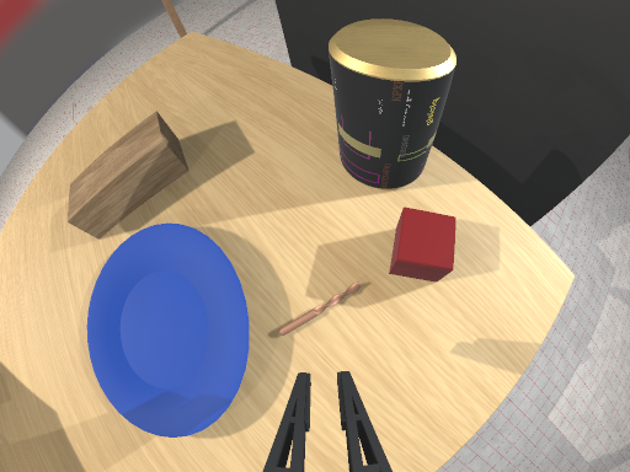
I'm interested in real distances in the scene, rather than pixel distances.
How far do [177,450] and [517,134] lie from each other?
0.577m

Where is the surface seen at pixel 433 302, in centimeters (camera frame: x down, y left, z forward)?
(4.6, -8.2, 16.8)

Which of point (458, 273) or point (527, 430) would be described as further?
point (527, 430)

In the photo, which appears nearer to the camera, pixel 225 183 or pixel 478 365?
pixel 478 365

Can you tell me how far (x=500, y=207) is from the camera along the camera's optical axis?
18.6 cm

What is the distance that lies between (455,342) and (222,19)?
9.402 feet

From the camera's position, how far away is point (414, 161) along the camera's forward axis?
0.561 feet

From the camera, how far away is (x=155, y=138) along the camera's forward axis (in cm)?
20.0

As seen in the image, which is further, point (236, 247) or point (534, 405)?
point (534, 405)

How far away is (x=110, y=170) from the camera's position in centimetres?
19.8

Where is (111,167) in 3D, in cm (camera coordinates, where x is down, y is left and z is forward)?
(-6.6, 19.6, 19.9)

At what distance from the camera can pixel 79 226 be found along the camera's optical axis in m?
0.201

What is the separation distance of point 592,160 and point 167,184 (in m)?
0.549

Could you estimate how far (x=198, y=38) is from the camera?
1.256ft

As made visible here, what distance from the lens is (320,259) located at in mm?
191

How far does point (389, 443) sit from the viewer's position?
13.6cm

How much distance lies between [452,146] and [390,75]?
0.448 metres

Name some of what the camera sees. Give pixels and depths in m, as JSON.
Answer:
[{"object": "plate", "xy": [169, 331], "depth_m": 0.180}, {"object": "can", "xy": [388, 97], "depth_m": 0.119}, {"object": "block", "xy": [423, 245], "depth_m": 0.149}]
